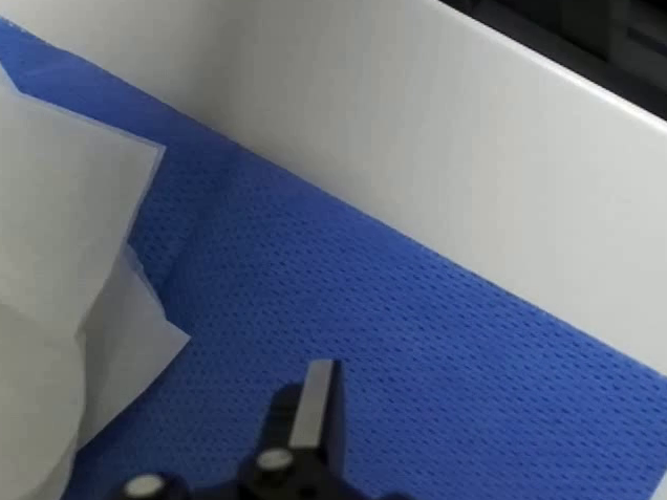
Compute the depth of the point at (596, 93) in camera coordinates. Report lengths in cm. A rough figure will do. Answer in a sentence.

I'd estimate 24cm.

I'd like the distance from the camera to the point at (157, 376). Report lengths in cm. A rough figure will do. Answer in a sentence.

I'd estimate 27cm.

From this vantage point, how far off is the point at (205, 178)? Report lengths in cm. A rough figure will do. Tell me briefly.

29cm, roughly.

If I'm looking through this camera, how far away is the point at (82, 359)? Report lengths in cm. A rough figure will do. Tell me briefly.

27cm or so.

